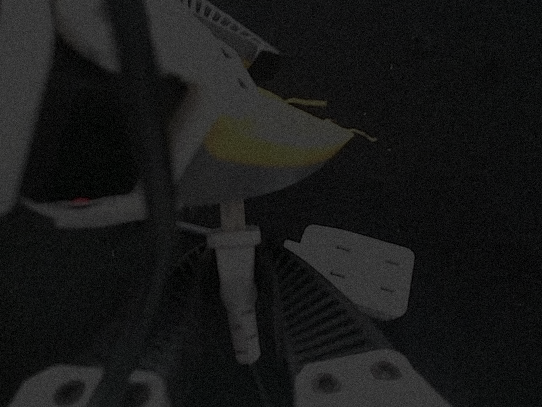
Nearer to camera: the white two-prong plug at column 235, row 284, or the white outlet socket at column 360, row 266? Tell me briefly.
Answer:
the white two-prong plug
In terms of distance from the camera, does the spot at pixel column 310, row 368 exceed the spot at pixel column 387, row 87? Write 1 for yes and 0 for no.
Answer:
0
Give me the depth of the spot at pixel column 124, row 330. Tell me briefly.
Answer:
It's roughly 83 mm from the lens.
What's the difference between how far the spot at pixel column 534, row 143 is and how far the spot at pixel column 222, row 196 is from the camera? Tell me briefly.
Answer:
140 mm behind.
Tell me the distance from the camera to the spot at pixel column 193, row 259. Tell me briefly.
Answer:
It's about 116 mm away.
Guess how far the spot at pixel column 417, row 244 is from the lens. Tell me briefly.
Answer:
Estimated at 190 mm.
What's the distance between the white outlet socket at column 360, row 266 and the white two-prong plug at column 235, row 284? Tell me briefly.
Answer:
Somewhere around 66 mm.
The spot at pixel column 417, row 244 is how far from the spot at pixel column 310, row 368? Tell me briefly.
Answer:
Close to 132 mm.
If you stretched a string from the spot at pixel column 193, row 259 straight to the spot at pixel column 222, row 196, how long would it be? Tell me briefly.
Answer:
Roughly 39 mm.
